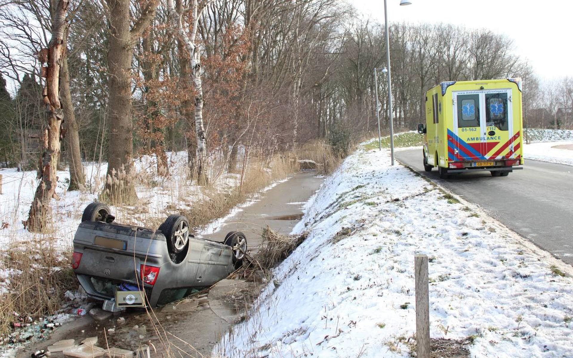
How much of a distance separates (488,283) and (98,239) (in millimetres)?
4893

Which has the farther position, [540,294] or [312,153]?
[312,153]

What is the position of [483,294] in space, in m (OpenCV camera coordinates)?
(1.97, 1.15, 4.49)

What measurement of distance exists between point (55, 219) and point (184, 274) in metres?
3.45

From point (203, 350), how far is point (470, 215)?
16.6 feet

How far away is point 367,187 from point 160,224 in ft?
18.8

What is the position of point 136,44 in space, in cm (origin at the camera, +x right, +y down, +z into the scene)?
(-471, -421, 1408)

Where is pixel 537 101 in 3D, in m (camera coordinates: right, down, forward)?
(34.74, -10.66, 62.25)

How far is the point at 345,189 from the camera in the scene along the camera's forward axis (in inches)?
526

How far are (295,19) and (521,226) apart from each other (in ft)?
97.6

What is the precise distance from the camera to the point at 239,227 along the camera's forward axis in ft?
41.3

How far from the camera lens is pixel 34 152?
10867 mm

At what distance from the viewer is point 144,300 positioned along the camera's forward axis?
5.80 m

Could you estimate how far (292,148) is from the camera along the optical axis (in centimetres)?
3117

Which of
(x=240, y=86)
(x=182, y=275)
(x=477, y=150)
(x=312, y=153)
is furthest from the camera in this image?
(x=312, y=153)

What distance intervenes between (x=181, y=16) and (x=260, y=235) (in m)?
9.63

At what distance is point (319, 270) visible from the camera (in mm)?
6176

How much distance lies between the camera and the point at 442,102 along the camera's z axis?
13.0 meters

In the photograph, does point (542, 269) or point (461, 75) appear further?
point (461, 75)

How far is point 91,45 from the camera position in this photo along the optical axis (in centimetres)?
2191

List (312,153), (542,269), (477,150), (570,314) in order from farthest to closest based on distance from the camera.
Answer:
(312,153), (477,150), (542,269), (570,314)

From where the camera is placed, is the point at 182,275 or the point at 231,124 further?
the point at 231,124

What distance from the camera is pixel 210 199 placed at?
1420 cm
